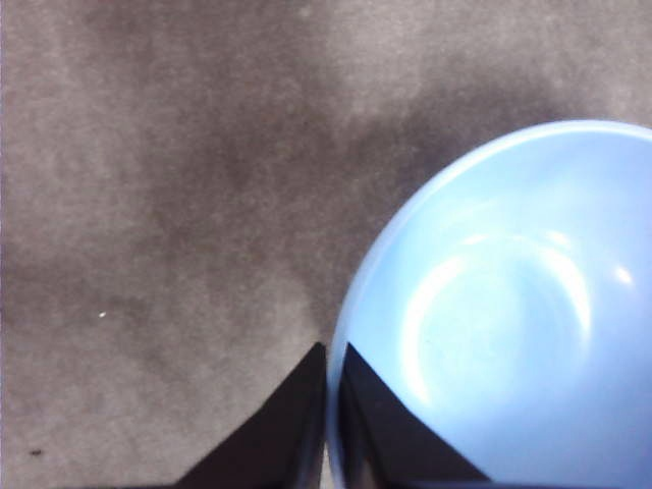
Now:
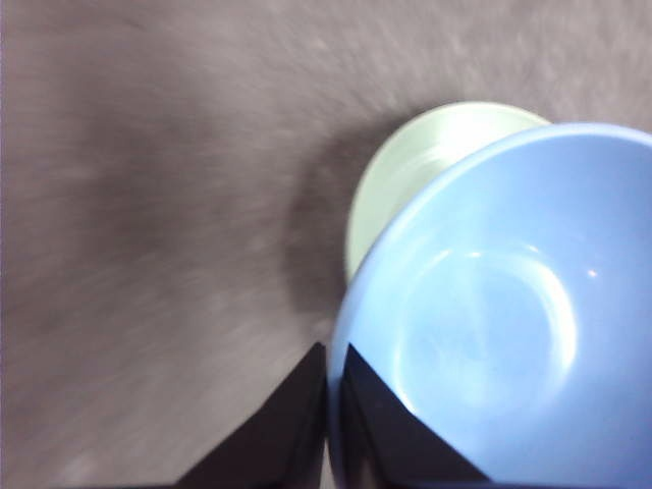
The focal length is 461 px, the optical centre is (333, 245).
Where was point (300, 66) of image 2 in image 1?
out of view
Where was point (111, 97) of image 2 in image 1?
out of view
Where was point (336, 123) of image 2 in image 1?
out of view
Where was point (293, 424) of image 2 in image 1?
on the gripper
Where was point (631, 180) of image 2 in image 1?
out of view
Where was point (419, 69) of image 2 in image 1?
out of view
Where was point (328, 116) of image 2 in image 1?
out of view
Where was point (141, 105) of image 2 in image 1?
out of view
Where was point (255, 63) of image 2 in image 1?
out of view
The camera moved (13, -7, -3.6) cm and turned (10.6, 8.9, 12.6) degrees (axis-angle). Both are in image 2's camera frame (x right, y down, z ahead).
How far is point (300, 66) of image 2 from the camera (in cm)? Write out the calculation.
Match in image 1: out of view, so can't triangulate
Depth by eye ≈ 28.9 cm
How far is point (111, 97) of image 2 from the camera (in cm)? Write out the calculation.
Match in image 1: out of view, so can't triangulate
Depth by eye ≈ 24.9 cm
